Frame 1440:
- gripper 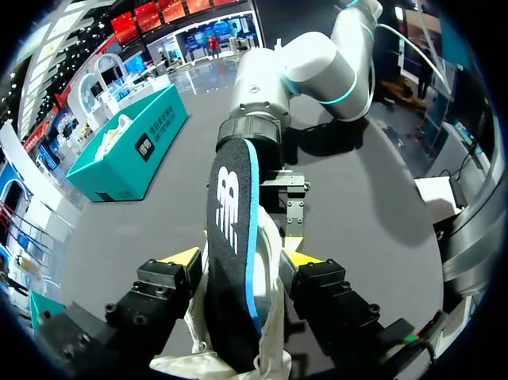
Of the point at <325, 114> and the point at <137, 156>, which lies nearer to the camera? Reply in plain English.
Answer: The point at <137, 156>.
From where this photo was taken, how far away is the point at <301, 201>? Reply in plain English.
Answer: I'd estimate 19.1cm.
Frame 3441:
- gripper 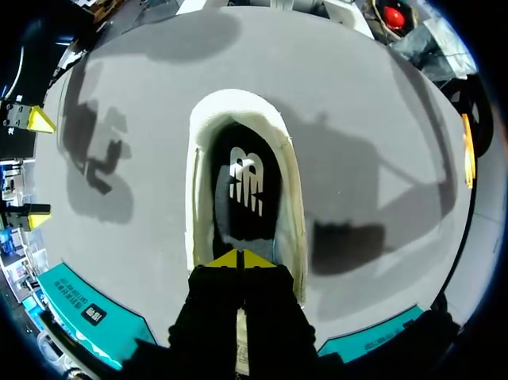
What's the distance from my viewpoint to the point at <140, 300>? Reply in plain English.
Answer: Roughly 22.0cm from the viewpoint.
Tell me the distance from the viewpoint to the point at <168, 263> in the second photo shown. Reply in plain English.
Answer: About 20.5cm.
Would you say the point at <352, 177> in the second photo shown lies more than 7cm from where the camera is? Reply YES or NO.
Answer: YES
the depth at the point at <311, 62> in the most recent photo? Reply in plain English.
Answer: I'd say 16.7cm.
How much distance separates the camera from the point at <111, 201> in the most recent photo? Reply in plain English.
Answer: Somewhere near 20.1cm.
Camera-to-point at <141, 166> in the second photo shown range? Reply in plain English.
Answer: About 19.3cm.
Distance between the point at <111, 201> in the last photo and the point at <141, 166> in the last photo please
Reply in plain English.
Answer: About 8.6cm apart.
